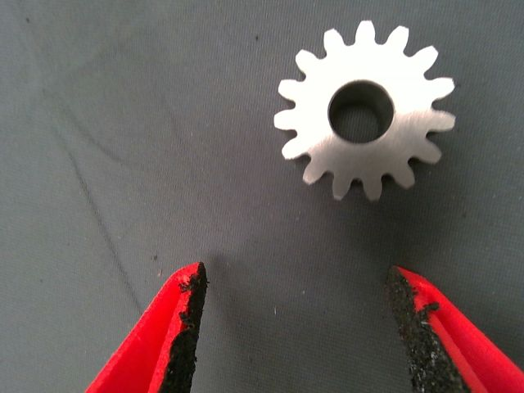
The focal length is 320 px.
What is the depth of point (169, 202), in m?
0.113
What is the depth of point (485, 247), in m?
0.095
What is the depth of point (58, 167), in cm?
12.0
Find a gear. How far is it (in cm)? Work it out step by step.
Location: (368, 73)
Edge pixels: (364, 21), (364, 189)
Apparent size = 189 - 21 = 168 px
True size ≈ 4.7 cm
Distance = focal length × true size / apparent size = 320 × 4.7 / 168 = 9.0 cm
